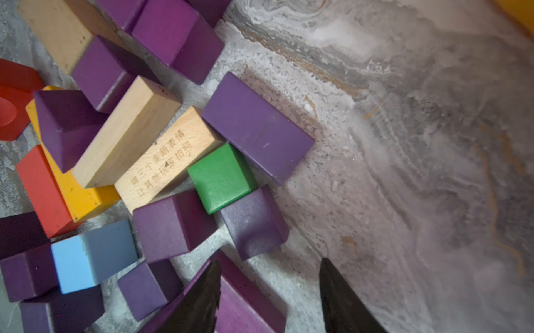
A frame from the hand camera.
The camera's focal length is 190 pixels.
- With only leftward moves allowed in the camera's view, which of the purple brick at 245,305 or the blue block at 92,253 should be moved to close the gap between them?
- The purple brick
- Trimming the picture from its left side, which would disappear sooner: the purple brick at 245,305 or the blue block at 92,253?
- The blue block
